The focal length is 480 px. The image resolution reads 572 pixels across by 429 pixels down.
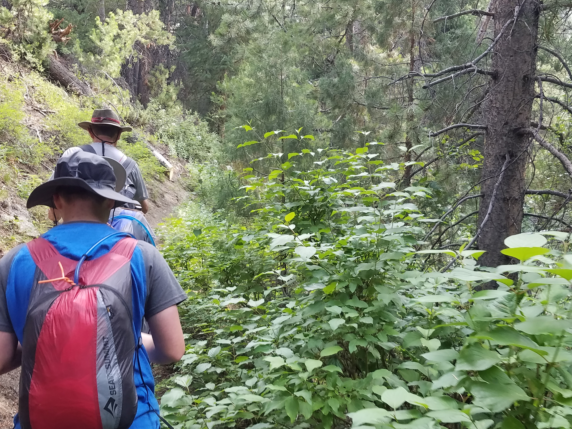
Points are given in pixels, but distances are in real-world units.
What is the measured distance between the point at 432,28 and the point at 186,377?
4.32 meters

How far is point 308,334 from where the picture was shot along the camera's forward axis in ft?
7.86

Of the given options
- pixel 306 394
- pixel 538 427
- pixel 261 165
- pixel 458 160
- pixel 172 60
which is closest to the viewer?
pixel 538 427

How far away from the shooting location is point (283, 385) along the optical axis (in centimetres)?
208

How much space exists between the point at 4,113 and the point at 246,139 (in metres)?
3.72

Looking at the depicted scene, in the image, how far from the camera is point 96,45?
16.4 meters

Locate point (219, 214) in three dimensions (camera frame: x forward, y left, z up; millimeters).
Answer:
(7875, 1030, 2)

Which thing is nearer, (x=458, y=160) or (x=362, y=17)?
(x=458, y=160)

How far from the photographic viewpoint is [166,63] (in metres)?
24.2

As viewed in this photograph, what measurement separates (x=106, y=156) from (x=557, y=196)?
3925 millimetres

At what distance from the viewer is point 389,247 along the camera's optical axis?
231cm

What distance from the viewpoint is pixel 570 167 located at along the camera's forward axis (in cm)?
319

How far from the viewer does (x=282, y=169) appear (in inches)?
141

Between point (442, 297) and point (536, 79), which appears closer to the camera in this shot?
point (442, 297)

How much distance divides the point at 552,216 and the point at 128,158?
11.9 ft

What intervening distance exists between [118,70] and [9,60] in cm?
392

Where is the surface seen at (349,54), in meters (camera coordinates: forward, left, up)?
(9.09, -1.23, 3.01)

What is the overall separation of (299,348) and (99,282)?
47.1 inches

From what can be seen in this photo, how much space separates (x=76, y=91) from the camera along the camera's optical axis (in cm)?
1367

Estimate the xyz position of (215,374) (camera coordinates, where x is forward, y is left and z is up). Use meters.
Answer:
(3.42, 0.48, -1.12)

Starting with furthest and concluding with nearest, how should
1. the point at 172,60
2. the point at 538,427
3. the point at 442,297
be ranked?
the point at 172,60 > the point at 442,297 > the point at 538,427

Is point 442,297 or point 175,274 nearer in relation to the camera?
point 442,297

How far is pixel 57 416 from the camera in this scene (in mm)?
1569
